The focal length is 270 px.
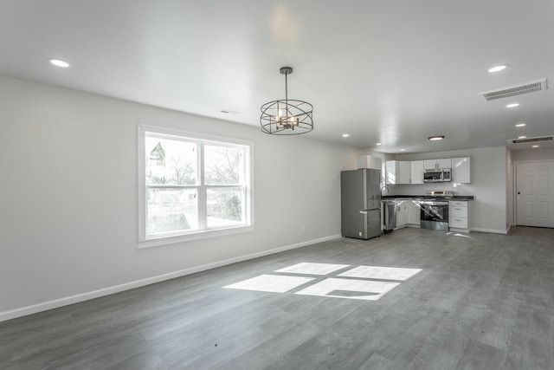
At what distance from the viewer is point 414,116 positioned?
4.28 metres

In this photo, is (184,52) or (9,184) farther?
(9,184)

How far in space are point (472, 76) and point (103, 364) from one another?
4.26m

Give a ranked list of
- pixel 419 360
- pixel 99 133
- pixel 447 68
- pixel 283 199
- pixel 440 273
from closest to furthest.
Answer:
pixel 419 360 < pixel 447 68 < pixel 99 133 < pixel 440 273 < pixel 283 199

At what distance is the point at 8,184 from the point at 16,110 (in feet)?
2.58

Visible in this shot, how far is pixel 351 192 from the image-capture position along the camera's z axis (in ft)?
22.5

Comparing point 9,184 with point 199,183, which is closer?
point 9,184

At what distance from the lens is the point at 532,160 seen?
8.32 m

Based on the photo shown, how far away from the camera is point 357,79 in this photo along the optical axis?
9.36ft

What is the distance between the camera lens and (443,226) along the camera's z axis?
7863 millimetres

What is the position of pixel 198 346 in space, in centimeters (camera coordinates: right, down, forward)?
(-68, 139, 229)

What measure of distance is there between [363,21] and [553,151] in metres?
9.88

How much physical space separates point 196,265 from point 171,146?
1906mm

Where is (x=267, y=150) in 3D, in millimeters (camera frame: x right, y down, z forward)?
(-181, -691, 5297)

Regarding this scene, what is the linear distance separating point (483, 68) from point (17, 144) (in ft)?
15.8

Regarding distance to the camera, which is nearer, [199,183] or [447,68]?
[447,68]

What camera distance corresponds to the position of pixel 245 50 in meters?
2.25

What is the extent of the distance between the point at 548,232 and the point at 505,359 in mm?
7820

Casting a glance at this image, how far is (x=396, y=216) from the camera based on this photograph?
26.7ft

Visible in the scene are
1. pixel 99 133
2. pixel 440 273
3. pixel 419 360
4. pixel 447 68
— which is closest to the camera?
pixel 419 360

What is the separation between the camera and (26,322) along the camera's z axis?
2697 millimetres

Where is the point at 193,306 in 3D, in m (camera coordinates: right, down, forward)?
(-0.96, 1.39, 3.04)

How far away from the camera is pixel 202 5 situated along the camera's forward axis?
169cm
